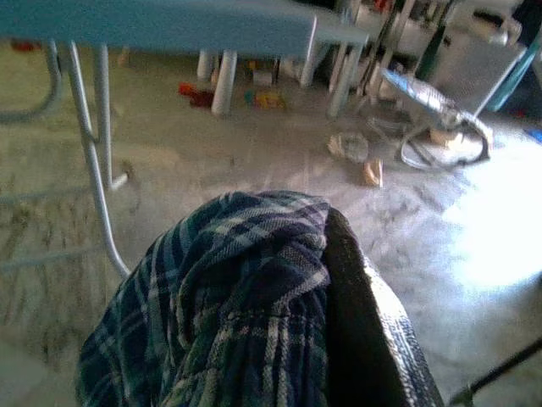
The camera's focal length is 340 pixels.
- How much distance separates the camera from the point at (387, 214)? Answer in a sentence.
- The picture puts the point at (387, 214) at a depth of 1.333 meters.
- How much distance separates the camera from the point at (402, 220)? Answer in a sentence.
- The picture puts the point at (402, 220) at a depth of 1.327 meters.
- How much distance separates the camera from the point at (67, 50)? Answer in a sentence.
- The picture puts the point at (67, 50) at a depth of 0.645 meters.
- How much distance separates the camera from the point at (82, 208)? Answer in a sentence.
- The picture puts the point at (82, 208) at a depth of 1.026 meters.
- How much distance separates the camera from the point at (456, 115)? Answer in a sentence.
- The picture puts the point at (456, 115) at a depth of 1.529 meters.
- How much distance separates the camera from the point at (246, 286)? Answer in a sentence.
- The picture puts the point at (246, 286) at a depth of 0.065 meters.
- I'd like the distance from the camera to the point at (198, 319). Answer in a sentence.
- The point at (198, 319) lies at roughly 0.068 meters from the camera.
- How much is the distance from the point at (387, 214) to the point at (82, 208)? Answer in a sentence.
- The segment joining the point at (387, 214) and the point at (82, 208) has a length of 1.062 meters.
